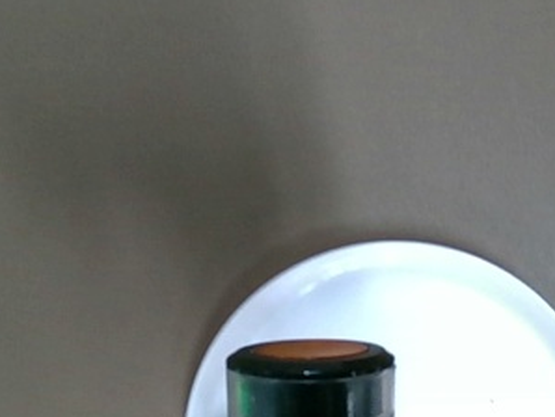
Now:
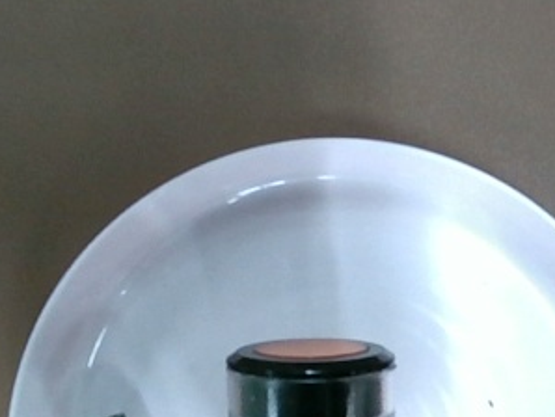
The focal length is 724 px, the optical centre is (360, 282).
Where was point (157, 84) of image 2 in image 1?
[259, 210]
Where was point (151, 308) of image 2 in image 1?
hidden
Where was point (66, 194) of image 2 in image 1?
[205, 285]
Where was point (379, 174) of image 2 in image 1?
[408, 259]
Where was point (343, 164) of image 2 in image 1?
[385, 256]
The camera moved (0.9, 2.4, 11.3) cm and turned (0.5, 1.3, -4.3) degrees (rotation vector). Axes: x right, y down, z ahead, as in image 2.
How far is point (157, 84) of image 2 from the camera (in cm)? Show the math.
In image 1: (259, 210)
Lens distortion: small
Without the rotation = (259, 210) rotated by (-0.5, -1.3, 4.3) degrees = (248, 208)
Disparity in y = 208 - 84 = 124 px
Pixels from centre = 208 - 282 = -74 px
Depth = (focal length * move down - pixels from centre * move ahead) / disparity = (724 * 2.4 - (-74) * 11.3) / 124 = (1737.6 - (-836.2)) / 124 = 2573.8 / 124 = 20.8 cm
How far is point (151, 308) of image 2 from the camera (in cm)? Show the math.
In image 1: hidden, so can't triangulate
Depth by eye ~ 21.0 cm
